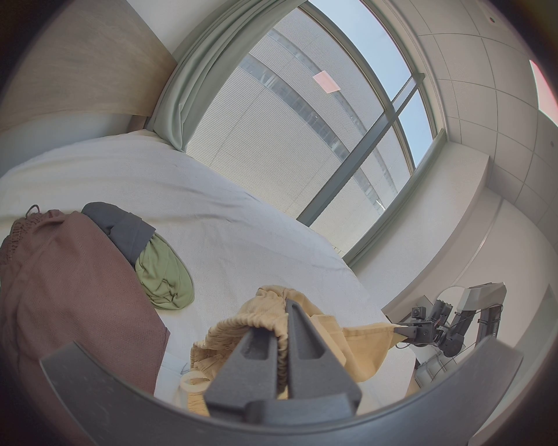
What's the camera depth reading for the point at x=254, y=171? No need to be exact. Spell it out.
Forty-nine inches
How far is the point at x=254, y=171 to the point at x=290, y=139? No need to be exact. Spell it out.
Sixteen inches
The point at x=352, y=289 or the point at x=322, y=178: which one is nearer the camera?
The point at x=352, y=289
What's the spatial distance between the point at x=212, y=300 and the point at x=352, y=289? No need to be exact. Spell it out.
Thirty-six inches
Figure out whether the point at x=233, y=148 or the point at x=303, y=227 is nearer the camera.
The point at x=233, y=148
